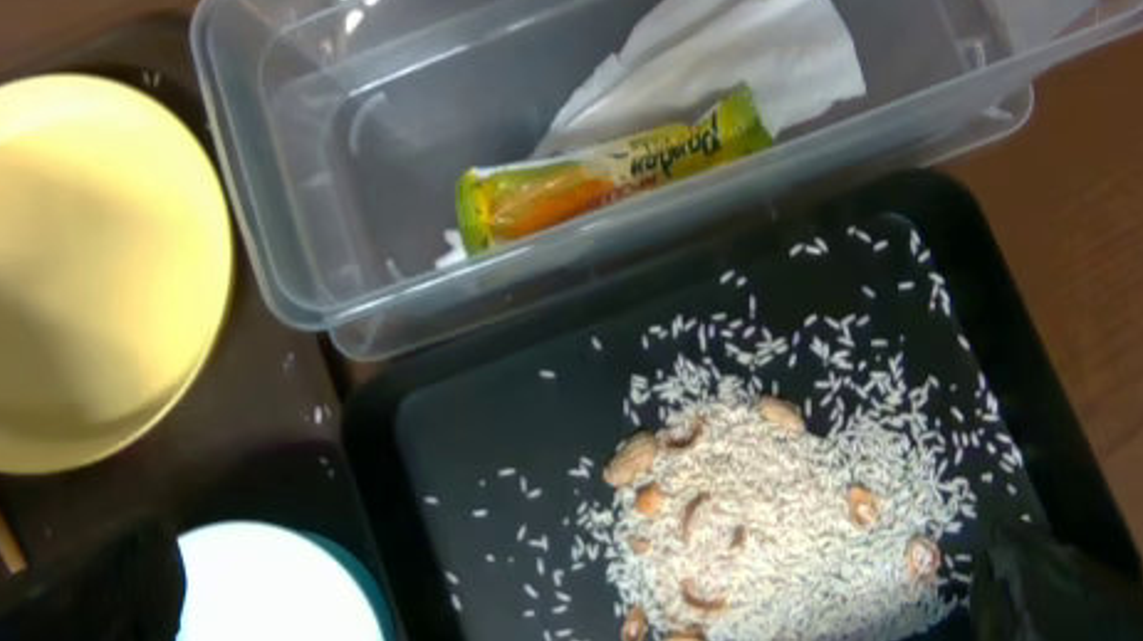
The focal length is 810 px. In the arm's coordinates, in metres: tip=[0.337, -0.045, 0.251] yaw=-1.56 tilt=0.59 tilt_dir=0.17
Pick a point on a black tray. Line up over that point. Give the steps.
Black tray: pixel (461, 414)
Where the gripper would land: (631, 464)
Gap right in the picture ≈ -0.075 m
Gap up in the picture ≈ 0.021 m
Picture right, in the arm's axes = (cos(yaw), sin(yaw)) = (cos(-1.56), sin(-1.56)) = (0.011, -1.000)
Picture up, in the arm's axes = (-sin(yaw), cos(yaw)) = (1.000, 0.011)
Move = gap right × picture right + gap up × picture up = -0.075 × (0.011, -1.000) + 0.021 × (1.000, 0.011) = (0.020, 0.075) m
Target = tip + move = (0.337, -0.045) + (0.020, 0.075) = (0.357, 0.030) m
Distance to move = √(0.020² + 0.075²) = 0.078 m
Lined up before the move (within 0.02 m)? 0.078 ≥ 0.02, so no
